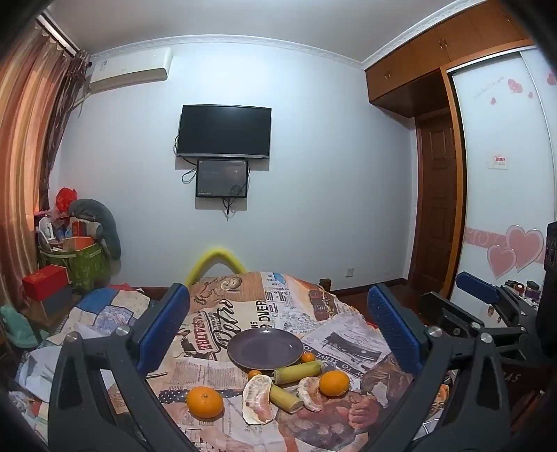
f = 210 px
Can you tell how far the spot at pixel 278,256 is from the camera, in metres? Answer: 1.82m.
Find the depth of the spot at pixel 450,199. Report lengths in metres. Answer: 1.62m.
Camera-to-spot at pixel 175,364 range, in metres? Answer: 0.38m.
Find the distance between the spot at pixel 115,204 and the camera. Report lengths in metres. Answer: 1.40m.
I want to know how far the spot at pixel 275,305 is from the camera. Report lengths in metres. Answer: 0.77m.
